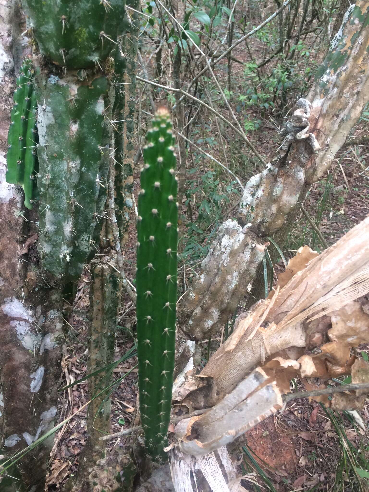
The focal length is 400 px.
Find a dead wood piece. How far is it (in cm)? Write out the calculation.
Location: (231, 415)
Edge pixels: (181, 450), (275, 384)
Size in pixels = √((275 − 181)² + (450 − 384)²) = 115 px
Actual size ≈ 15.0 cm
Distance = focal length × actual size / size in pixels = 400 × 15.0 / 115 = 52.2 cm
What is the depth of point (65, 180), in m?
0.570
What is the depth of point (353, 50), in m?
0.719
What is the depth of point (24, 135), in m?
0.597
